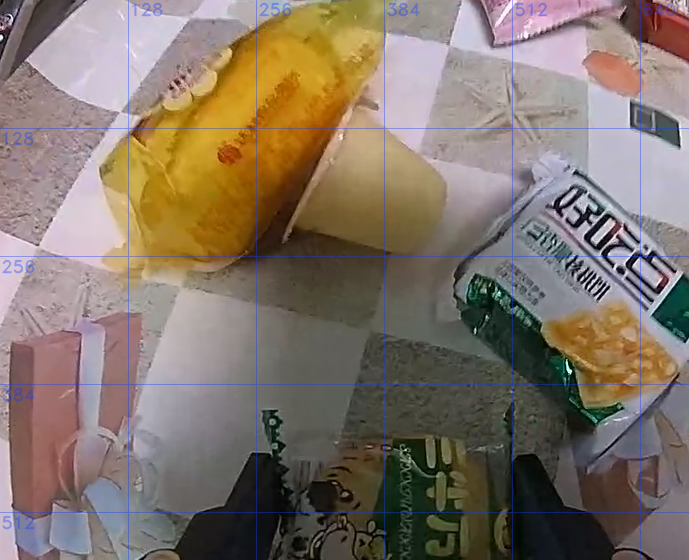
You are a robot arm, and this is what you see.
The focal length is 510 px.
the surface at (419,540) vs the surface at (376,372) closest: The surface at (419,540)
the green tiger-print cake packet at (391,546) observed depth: 8.7 centimetres
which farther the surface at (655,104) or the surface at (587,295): The surface at (655,104)
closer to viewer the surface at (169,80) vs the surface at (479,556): The surface at (479,556)
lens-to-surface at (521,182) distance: 16.6 centimetres
